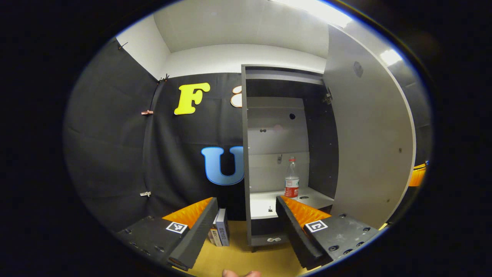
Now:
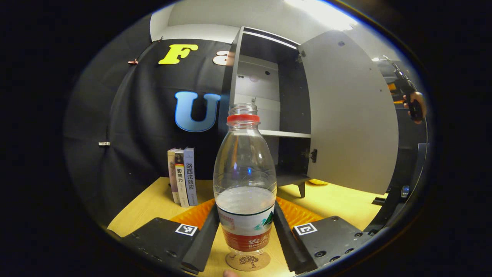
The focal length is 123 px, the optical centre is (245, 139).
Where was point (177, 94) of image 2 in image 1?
[203, 151]
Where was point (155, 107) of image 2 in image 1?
[184, 163]
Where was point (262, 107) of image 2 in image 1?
hidden
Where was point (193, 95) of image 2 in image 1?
[219, 151]
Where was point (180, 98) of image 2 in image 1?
[206, 154]
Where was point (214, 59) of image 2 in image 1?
[232, 100]
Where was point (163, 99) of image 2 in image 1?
[190, 155]
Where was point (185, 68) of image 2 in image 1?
[204, 118]
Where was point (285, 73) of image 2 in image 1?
[312, 115]
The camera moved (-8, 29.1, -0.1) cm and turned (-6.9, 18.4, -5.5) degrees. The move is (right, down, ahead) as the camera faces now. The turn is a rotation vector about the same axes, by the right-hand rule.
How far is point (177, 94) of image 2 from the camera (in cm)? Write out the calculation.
In image 1: (203, 151)
Lens distortion: too large to triangulate
Estimated depth ≈ 67.0 cm
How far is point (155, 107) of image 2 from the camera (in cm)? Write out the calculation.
In image 1: (184, 163)
Lens distortion: too large to triangulate
Estimated depth ≈ 61.9 cm
